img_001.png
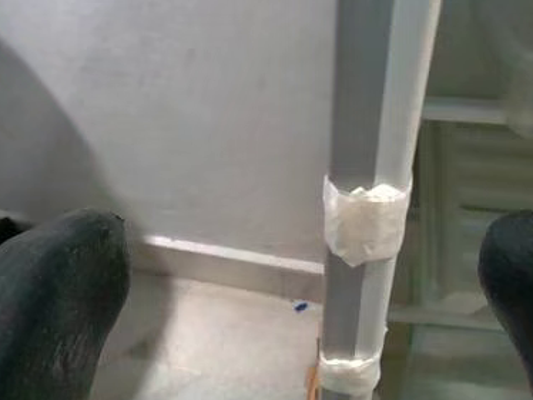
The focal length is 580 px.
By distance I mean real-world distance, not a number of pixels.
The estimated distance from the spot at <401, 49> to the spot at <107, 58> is 26.7 inches.
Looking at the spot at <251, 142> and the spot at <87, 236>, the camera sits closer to the spot at <87, 236>.
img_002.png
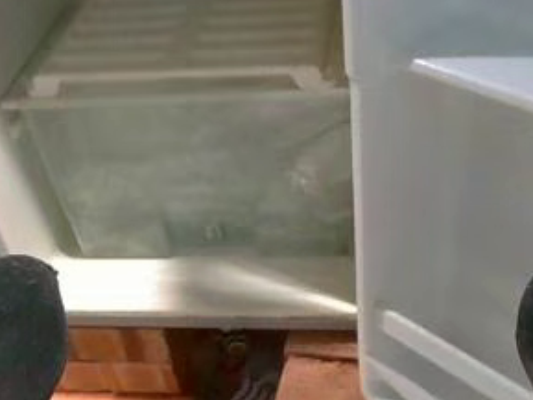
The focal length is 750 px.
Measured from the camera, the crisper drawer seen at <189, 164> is 32.3 inches away.
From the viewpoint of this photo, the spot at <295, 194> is 32.7 inches away.
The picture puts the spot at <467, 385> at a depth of 22.2 inches.
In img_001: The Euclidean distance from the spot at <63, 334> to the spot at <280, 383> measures 35.0 inches.
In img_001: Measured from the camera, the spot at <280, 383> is 36.1 inches away.
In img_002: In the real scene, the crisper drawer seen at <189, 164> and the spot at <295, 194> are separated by 4.8 inches, point to point.
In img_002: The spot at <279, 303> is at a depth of 32.8 inches.
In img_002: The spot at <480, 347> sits 21.7 inches from the camera.
